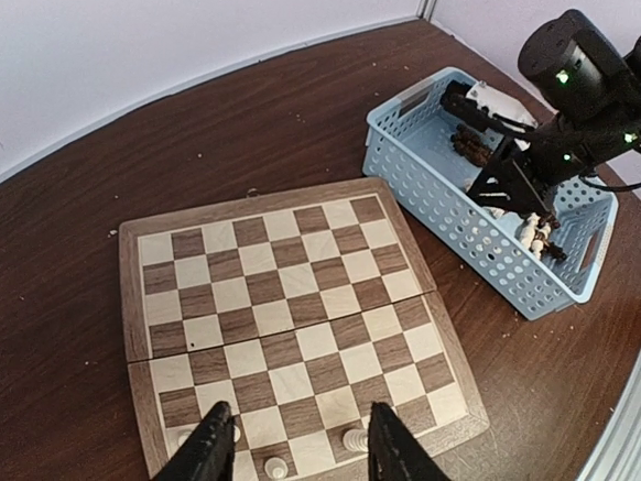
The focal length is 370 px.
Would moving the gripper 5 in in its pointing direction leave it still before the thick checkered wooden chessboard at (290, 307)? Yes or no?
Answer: Yes.
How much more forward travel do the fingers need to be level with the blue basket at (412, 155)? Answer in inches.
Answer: Roughly 11.1 in.
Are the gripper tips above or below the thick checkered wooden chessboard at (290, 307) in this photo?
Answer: Below.
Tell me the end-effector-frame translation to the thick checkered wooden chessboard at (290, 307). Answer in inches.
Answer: Left by 0.4 in, down by 4.2 in, forward by 7.7 in.
